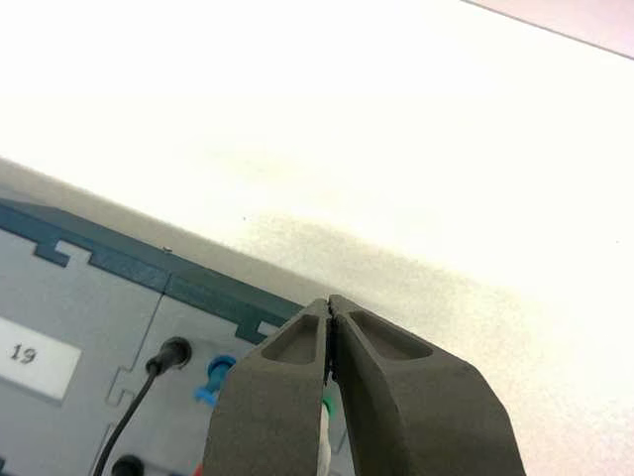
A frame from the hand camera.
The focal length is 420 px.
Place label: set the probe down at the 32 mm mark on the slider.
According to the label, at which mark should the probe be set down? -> The 32 mm mark
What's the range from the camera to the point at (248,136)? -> About 281 millimeters.
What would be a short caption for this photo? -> Gripper above a task board
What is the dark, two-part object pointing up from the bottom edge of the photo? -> It is the robot's gripper, with its two fingers close together.
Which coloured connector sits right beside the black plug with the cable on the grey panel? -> A blue connector sits right beside the black plug.
